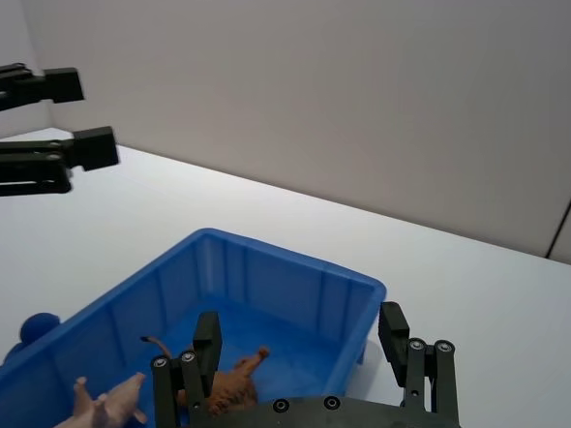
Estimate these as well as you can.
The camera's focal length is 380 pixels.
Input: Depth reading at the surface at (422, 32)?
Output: 43.9 cm
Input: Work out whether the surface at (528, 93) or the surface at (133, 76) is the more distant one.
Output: the surface at (133, 76)
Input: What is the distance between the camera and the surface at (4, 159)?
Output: 16.5 cm
